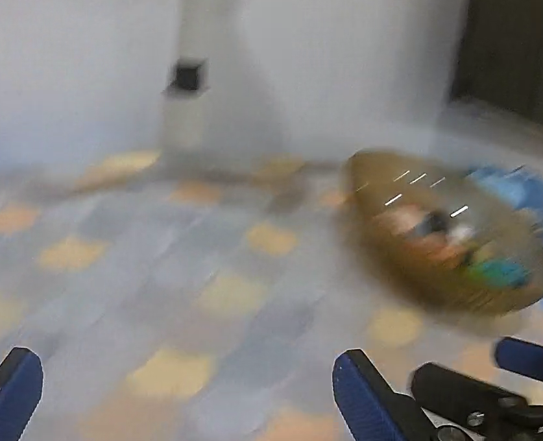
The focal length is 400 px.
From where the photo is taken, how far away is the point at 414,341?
1.018 ft

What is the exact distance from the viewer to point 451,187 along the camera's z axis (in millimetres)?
492

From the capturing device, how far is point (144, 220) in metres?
0.344

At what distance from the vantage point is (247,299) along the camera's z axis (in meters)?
0.311

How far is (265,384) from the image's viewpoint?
0.806 feet

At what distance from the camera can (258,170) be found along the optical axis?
1.495ft

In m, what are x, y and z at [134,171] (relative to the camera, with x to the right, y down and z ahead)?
(-0.133, -0.049, 0.374)

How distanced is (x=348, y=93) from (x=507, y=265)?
307mm

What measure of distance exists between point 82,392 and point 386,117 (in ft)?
1.770

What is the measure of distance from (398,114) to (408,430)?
574 millimetres

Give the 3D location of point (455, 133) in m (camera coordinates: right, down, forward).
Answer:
(0.334, -0.154, 0.649)

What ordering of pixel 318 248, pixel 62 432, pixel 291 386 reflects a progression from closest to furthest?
pixel 62 432, pixel 291 386, pixel 318 248

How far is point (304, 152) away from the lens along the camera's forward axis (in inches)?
21.96

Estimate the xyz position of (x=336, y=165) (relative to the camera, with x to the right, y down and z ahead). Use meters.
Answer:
(0.090, -0.075, 0.542)

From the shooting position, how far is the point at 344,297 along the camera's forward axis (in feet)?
1.115

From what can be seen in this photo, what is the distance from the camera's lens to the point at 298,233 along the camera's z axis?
0.409 meters

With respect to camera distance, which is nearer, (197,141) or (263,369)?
(263,369)

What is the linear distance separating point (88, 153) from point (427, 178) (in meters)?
0.427

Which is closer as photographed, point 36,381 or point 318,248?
point 36,381

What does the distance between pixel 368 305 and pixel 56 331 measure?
0.826ft

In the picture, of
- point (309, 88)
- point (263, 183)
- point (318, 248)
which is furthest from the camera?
point (309, 88)

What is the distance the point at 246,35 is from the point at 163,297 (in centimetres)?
32.4

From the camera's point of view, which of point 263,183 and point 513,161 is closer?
point 263,183
